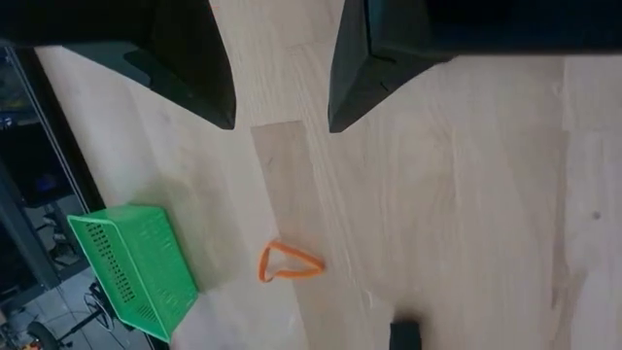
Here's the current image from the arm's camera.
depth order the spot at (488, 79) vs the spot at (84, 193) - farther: The spot at (84, 193)
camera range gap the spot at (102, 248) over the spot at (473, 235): 19.7 cm
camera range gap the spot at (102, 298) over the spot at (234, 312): 299.2 cm
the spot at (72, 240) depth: 265.4 cm
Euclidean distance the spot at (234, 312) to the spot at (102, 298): 385.9 cm
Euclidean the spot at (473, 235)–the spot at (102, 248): 40.5 cm
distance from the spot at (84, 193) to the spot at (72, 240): 287.5 cm
